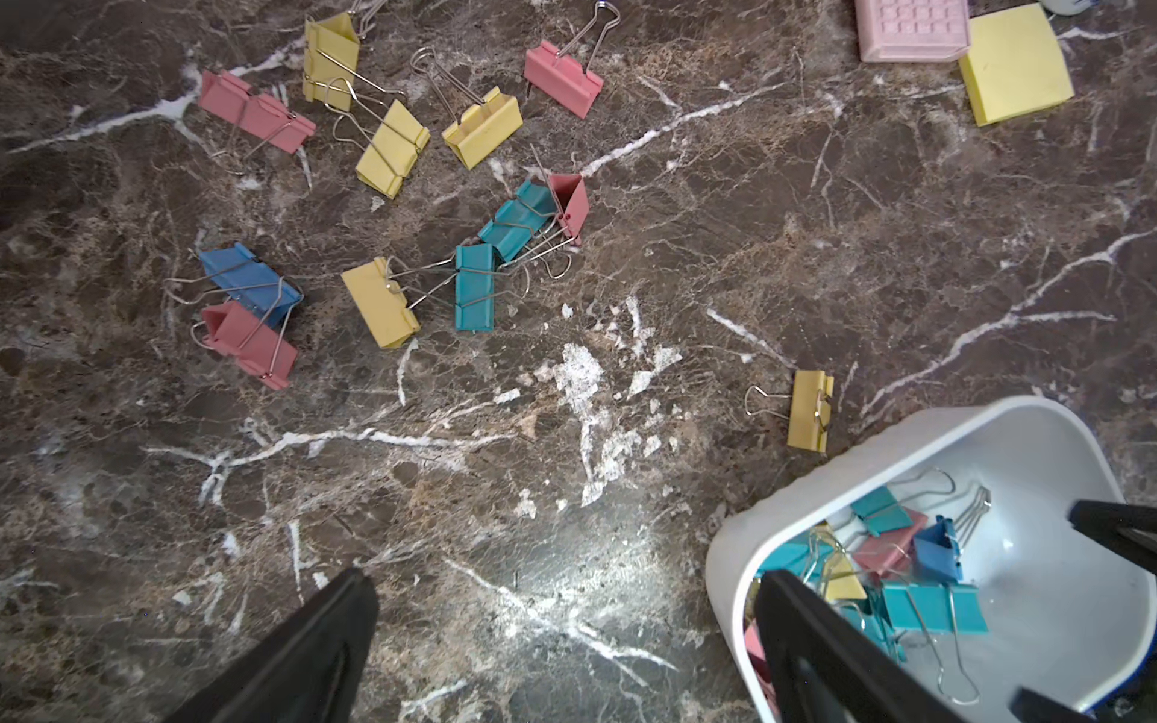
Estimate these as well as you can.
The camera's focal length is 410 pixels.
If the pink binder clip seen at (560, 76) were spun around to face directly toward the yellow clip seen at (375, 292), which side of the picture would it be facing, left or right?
Left.
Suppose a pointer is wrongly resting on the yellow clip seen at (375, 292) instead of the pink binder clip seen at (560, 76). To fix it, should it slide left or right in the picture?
Right.
